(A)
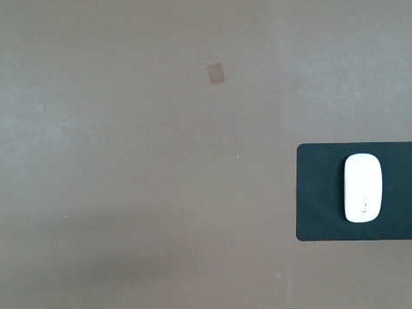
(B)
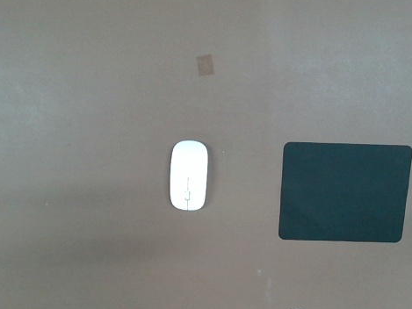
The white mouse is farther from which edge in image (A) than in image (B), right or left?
Left.
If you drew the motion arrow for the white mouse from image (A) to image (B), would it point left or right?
Left.
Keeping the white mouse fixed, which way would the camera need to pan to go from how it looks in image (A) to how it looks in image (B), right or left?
Right.
